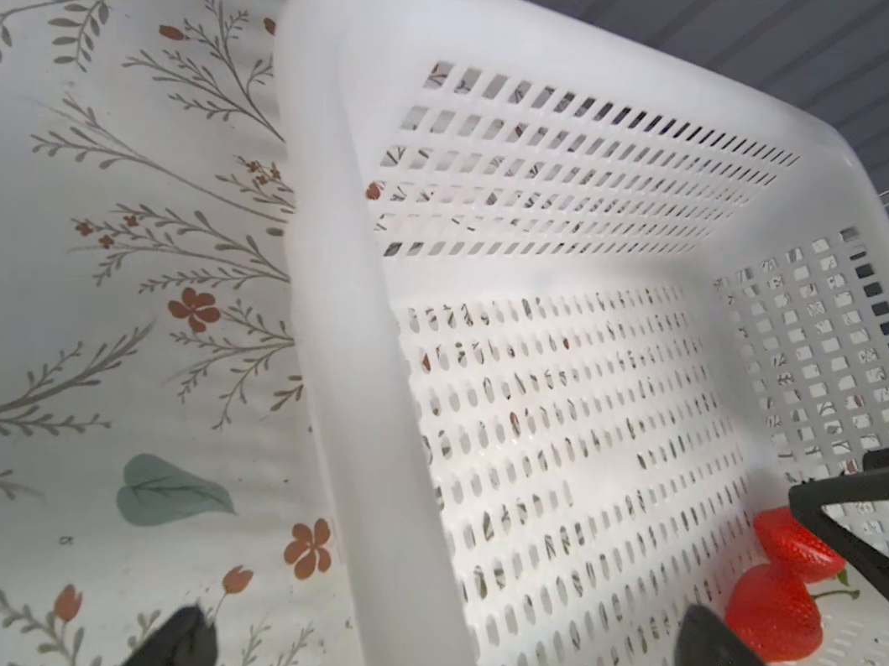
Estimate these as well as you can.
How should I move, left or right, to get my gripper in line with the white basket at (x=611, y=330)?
Right
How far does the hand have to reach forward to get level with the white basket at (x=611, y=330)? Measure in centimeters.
20.5 cm
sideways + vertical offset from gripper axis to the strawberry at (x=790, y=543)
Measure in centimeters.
Right 18.0 cm / down 14.2 cm
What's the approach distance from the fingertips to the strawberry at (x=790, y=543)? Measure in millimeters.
147 mm
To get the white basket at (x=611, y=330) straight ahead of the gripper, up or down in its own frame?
Down
